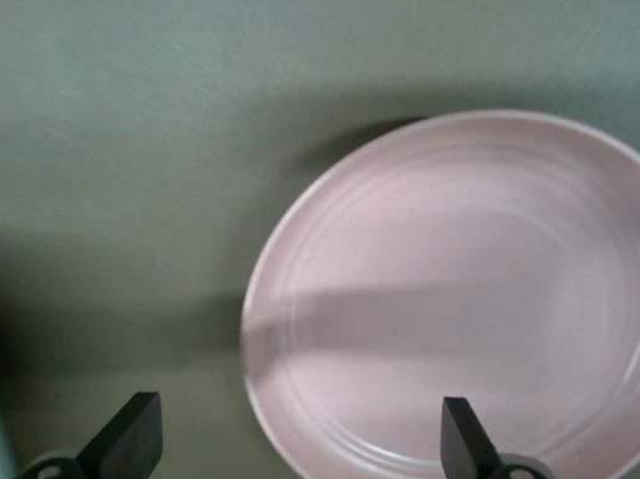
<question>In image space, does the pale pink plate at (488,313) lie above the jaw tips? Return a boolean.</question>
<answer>True</answer>
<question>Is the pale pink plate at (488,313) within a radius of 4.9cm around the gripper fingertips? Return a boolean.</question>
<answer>False</answer>
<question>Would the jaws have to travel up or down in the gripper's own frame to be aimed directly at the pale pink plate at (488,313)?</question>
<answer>Up</answer>
